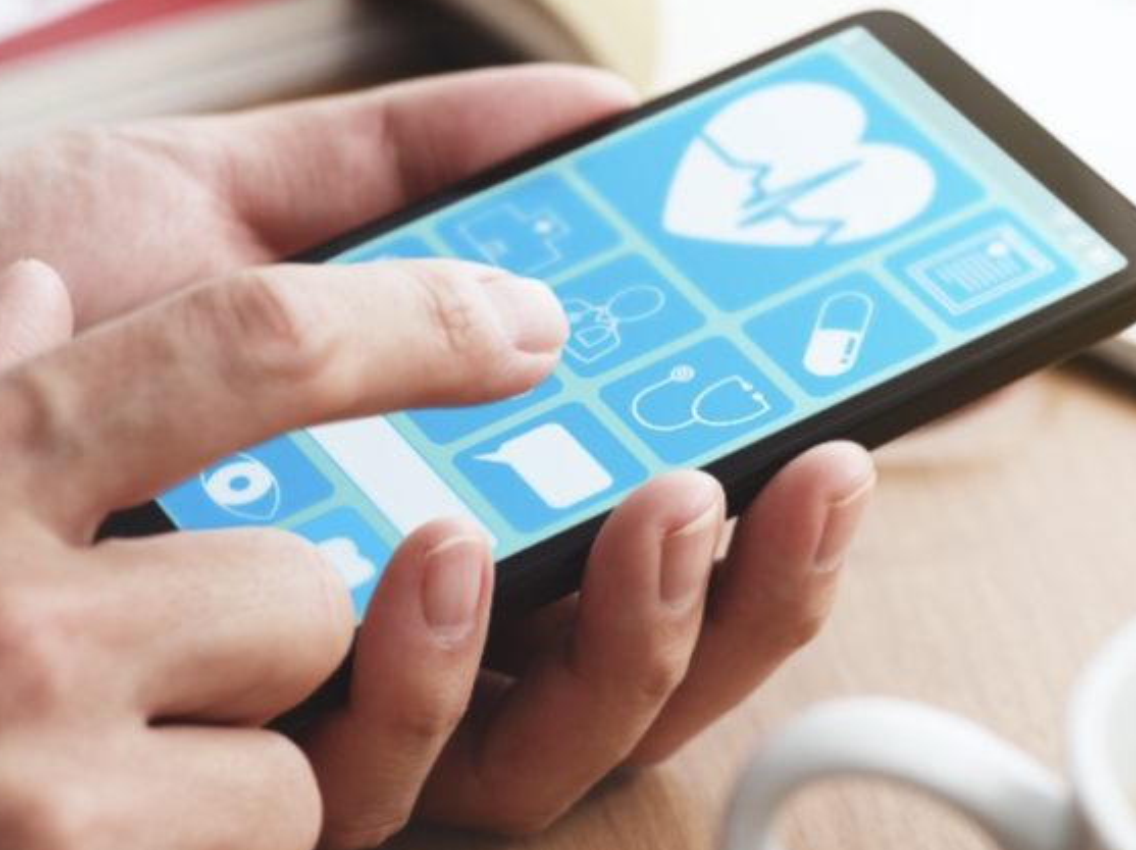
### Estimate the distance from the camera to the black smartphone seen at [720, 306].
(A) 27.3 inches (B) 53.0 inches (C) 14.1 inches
C

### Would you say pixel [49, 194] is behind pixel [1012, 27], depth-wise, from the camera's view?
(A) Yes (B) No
B

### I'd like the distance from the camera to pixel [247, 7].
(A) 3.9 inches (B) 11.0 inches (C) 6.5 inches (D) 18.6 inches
D

